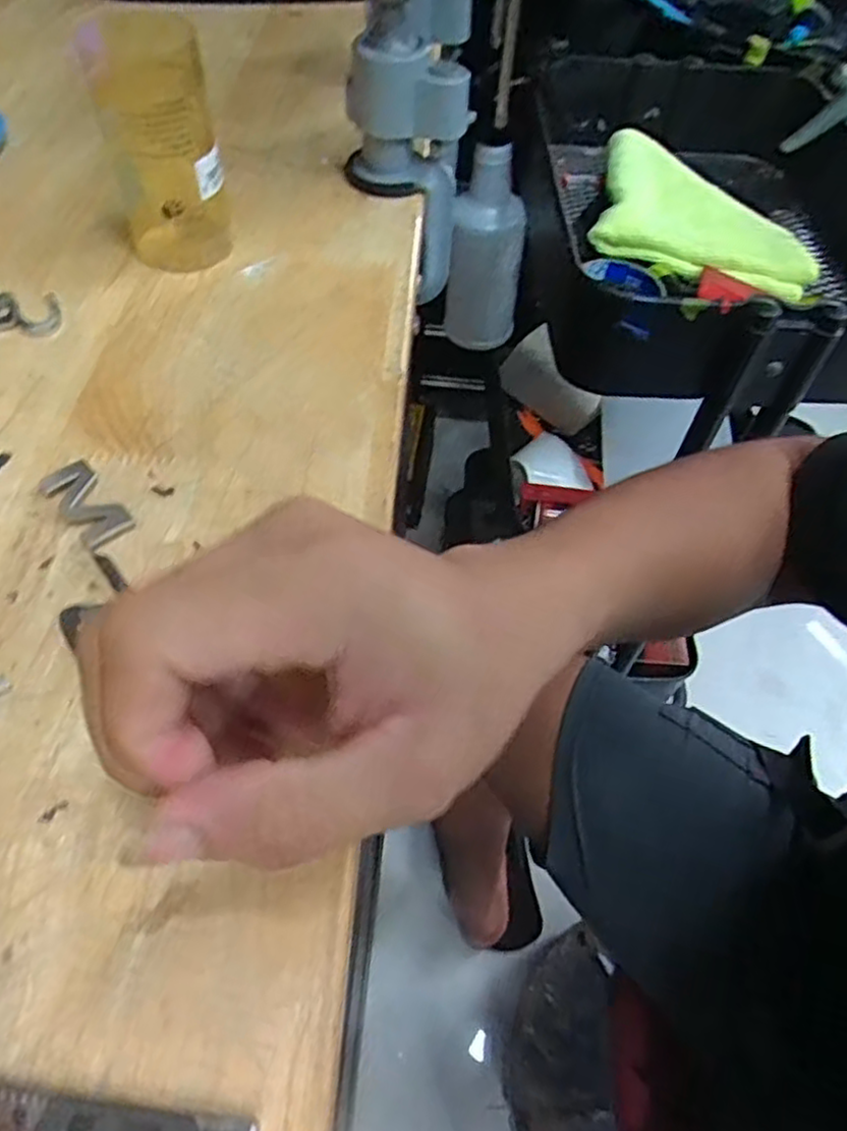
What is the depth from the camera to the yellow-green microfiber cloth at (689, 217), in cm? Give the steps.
Opposite edges: (605, 149), (811, 288)
Actual span parallel to the image plane ~ 22.9 cm
Apparent span = sqrt((811 - 605)**2 + (288 - 149)**2) = 249 px
Focal length ~ 720 px
Distance from the camera = focal length * actual span / apparent span = 720 * 22.9 / 249 = 66.2 cm
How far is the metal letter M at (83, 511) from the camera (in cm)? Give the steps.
Opposite edges: (56, 470), (115, 539)
Actual span parallel to the image plane ~ 3.5 cm
Apparent span = sqrt((115 - 56)**2 + (539 - 470)**2) = 91 px
Distance from the camera = focal length * actual span / apparent span = 720 * 3.5 / 91 = 27.7 cm
